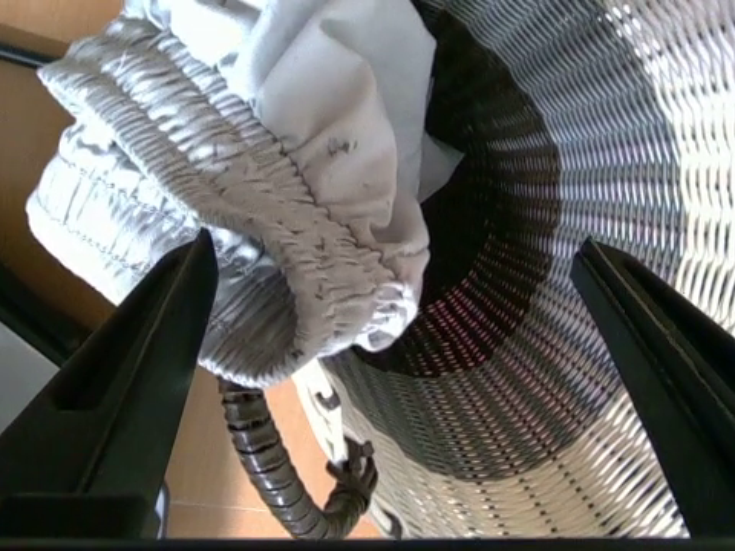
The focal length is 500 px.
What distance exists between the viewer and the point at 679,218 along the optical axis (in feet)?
1.24

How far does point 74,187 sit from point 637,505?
0.40 m

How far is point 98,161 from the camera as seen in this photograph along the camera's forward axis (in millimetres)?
157

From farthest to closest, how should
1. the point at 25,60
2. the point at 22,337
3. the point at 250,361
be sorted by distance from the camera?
1. the point at 25,60
2. the point at 22,337
3. the point at 250,361

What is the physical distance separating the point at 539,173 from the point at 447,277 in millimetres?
172

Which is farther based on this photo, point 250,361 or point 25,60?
point 25,60

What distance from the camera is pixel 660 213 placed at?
396 mm

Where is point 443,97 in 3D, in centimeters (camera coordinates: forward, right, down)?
(58.8, 9.0, -21.2)

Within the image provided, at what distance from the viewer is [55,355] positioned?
1.182 ft

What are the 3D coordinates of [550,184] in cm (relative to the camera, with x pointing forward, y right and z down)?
(51.4, 18.9, -9.4)

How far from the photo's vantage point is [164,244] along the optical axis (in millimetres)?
150

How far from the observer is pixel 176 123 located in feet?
0.50

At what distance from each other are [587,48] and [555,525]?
37.2cm

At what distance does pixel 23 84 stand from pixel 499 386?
0.58 meters

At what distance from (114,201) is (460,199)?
513 mm

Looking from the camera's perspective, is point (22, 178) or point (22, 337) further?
point (22, 178)

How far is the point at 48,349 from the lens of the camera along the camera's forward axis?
1.170 feet

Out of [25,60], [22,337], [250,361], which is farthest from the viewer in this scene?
[25,60]

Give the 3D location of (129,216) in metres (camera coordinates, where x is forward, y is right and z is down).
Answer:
(0.154, -0.075, -0.019)

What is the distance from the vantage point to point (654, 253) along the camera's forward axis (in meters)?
0.39

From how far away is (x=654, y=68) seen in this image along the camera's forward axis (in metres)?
0.36

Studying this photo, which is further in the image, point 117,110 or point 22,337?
point 22,337

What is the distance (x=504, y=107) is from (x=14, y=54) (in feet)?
1.65
